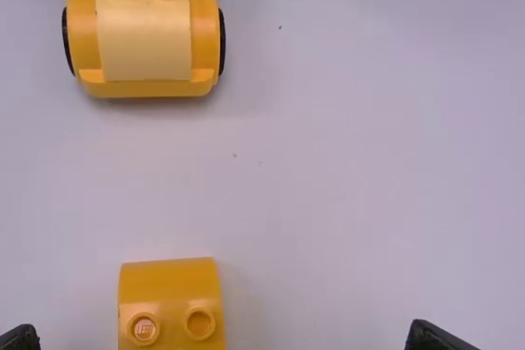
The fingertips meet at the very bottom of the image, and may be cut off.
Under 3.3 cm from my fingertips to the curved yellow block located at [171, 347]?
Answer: Yes
